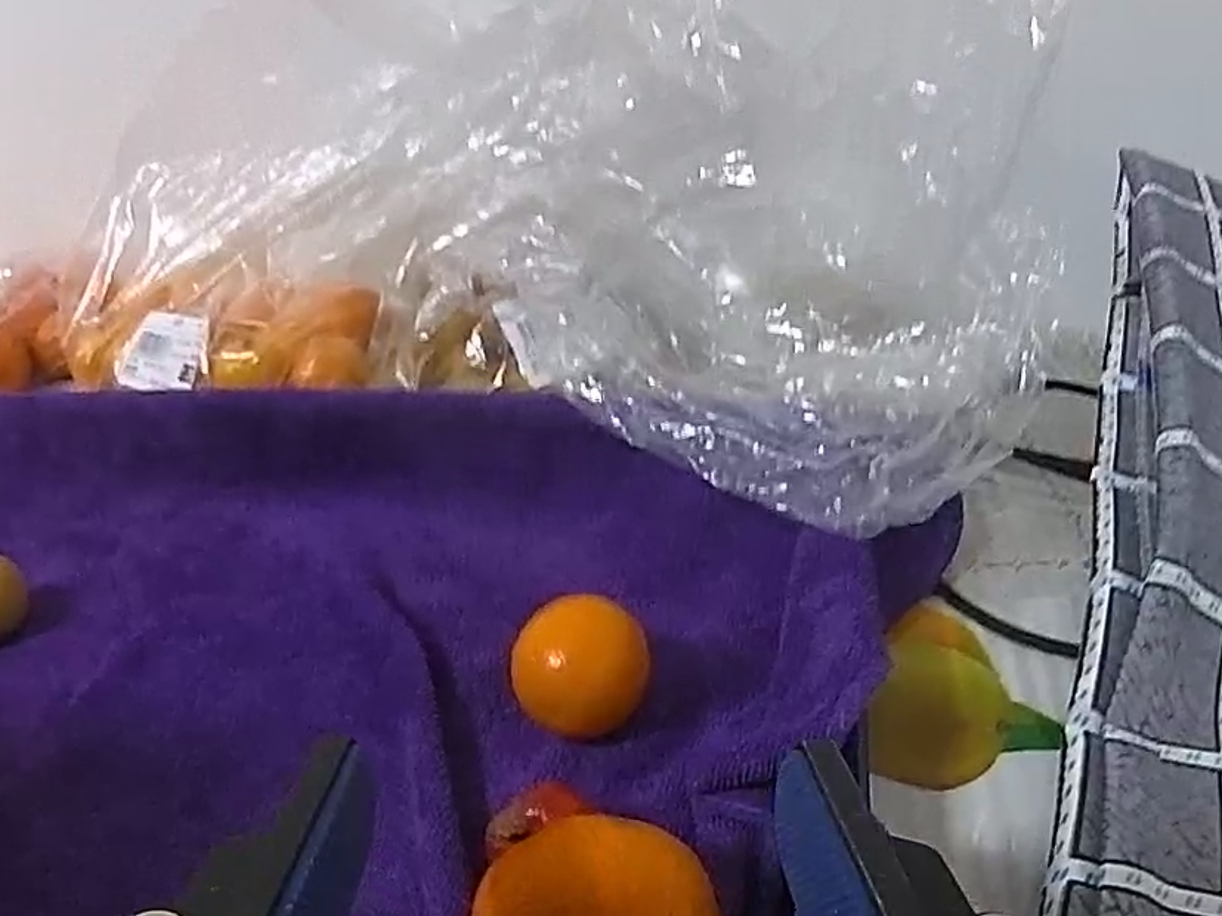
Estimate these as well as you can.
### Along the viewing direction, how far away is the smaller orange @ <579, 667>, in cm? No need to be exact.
Relative to the camera, the smaller orange @ <579, 667> sits at a depth of 20 centimetres.

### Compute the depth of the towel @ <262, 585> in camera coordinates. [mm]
From where the picture was taken, the towel @ <262, 585> is about 259 millimetres away.

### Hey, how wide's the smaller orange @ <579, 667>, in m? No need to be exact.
The smaller orange @ <579, 667> is roughly 0.03 metres across.

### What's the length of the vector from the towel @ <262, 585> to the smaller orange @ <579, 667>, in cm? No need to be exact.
The distance from the towel @ <262, 585> to the smaller orange @ <579, 667> is 11 centimetres.

